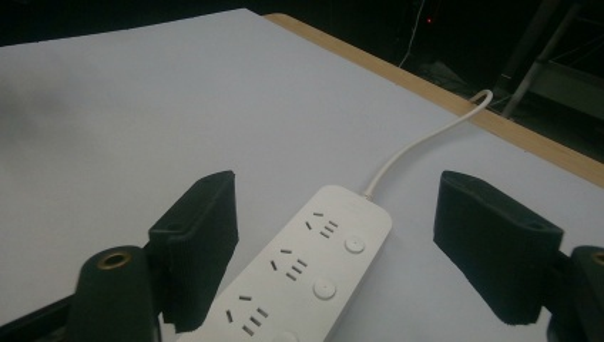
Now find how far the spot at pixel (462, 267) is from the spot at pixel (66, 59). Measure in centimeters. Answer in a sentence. The distance is about 56.6 centimeters.
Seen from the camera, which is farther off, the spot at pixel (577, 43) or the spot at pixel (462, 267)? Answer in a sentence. That would be the spot at pixel (577, 43).
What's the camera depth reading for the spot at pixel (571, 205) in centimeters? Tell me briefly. About 33.2 centimeters.
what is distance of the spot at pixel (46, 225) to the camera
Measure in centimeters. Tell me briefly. About 24.9 centimeters.
